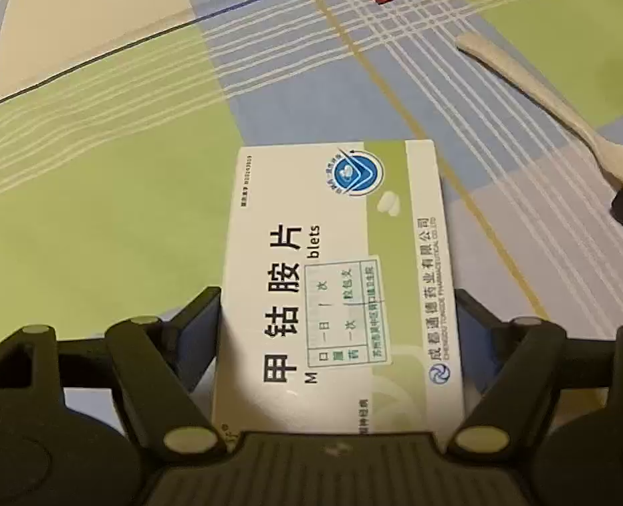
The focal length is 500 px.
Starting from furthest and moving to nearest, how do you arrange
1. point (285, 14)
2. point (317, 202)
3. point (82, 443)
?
point (285, 14) > point (317, 202) > point (82, 443)

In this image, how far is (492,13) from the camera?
230 mm

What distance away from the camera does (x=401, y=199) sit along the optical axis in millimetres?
166

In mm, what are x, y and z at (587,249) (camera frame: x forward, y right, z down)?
(170, 104, 1)

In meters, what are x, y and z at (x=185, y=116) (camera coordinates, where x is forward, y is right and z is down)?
(0.212, -0.057, -0.059)

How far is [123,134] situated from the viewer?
8.33 inches

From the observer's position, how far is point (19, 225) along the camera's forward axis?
19.5cm

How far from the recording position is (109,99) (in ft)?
0.73

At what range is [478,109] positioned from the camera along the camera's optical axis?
20.1cm

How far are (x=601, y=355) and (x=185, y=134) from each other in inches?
7.08

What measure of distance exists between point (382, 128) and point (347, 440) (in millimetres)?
151

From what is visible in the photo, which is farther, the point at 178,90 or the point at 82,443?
the point at 178,90

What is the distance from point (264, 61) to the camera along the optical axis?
0.724ft

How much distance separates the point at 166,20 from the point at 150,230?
0.419 feet

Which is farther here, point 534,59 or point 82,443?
point 534,59

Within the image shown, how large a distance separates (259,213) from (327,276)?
3.2 centimetres

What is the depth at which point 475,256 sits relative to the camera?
0.17 m

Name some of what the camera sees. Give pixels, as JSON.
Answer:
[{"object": "white medicine box", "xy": [337, 279]}]
